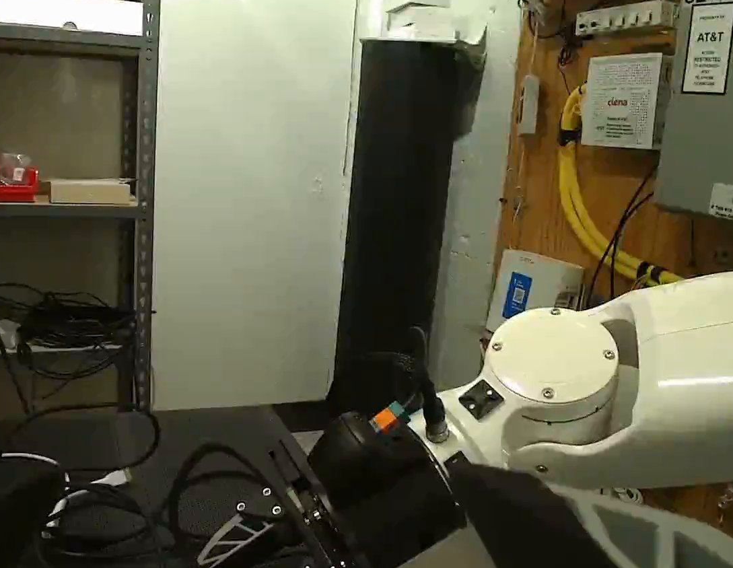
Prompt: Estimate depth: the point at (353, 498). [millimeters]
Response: 355 mm

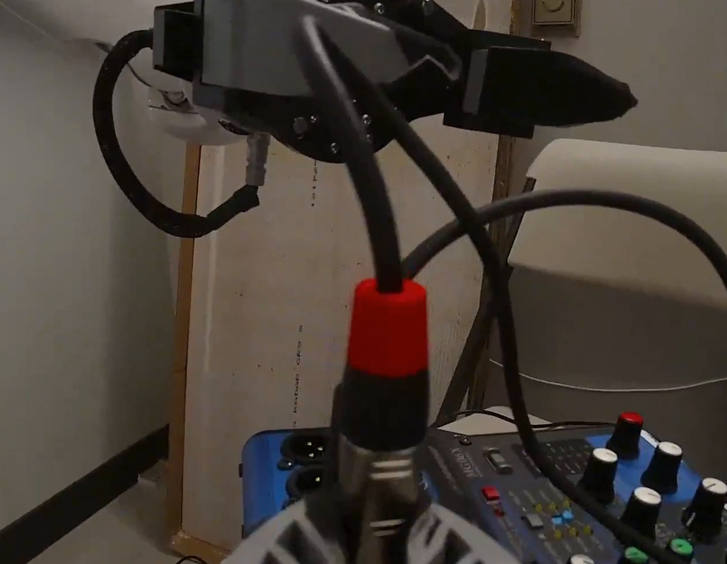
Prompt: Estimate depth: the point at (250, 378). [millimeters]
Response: 1122 mm

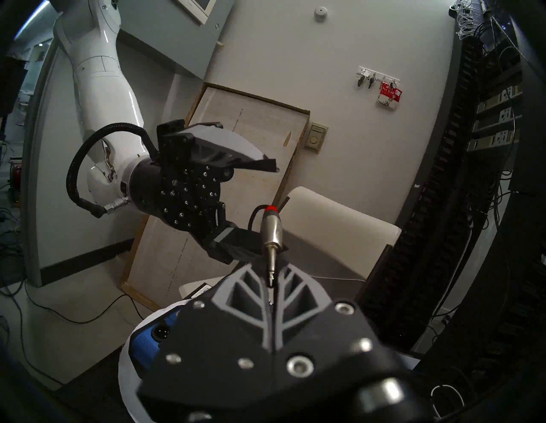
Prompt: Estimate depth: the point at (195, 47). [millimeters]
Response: 941 mm

